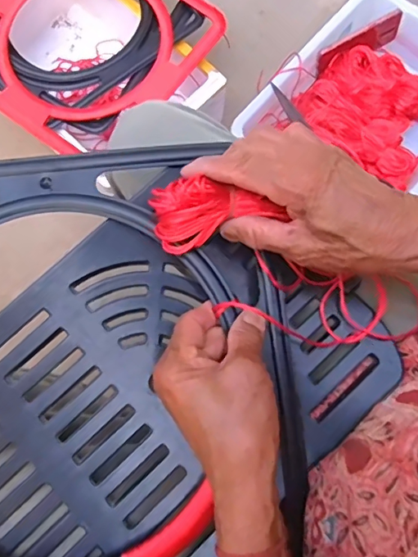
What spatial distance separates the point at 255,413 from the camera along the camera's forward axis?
11.55 inches

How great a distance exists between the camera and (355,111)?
817 mm

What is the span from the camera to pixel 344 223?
0.30 meters

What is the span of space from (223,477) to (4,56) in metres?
0.70

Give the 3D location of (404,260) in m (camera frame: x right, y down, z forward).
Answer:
(0.114, -0.011, 0.300)

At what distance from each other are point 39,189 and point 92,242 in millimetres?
56

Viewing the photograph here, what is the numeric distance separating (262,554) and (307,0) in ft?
3.33

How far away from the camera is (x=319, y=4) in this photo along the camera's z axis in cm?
97.8

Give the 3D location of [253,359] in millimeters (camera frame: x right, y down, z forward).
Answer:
(27, 49, 314)

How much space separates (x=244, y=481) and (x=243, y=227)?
15.4 centimetres

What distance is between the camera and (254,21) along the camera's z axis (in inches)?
38.60

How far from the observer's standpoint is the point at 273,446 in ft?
0.96

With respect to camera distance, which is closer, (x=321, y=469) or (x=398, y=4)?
(x=321, y=469)

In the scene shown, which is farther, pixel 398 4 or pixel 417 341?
pixel 398 4

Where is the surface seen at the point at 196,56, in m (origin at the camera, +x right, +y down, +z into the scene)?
(-0.020, -0.350, 0.753)

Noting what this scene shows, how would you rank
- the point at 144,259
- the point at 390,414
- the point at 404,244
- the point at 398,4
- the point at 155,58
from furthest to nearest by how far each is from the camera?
the point at 398,4, the point at 155,58, the point at 144,259, the point at 390,414, the point at 404,244

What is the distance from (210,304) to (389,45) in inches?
32.88

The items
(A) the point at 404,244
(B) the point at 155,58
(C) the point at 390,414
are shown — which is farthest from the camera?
(B) the point at 155,58

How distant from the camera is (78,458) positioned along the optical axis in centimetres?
36.8

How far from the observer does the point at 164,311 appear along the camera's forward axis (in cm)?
37.7

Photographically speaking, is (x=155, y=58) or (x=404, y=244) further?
(x=155, y=58)

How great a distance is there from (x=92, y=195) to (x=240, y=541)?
0.789 ft

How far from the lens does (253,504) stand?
0.28m
